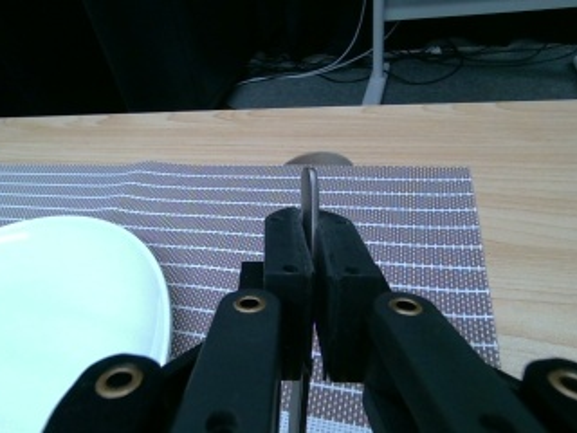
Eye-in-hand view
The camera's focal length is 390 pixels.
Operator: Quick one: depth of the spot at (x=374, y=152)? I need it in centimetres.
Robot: The spot at (x=374, y=152) sits about 25.8 centimetres away.
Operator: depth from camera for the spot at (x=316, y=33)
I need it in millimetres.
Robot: Roughly 1787 millimetres.
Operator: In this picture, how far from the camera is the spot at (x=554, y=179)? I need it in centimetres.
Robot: Estimated at 21.6 centimetres.
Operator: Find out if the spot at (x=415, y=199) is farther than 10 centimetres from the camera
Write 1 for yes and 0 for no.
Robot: 1
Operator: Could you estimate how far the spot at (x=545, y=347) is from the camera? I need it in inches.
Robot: Close to 6.0 inches.
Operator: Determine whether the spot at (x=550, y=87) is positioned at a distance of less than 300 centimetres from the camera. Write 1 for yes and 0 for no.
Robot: 1
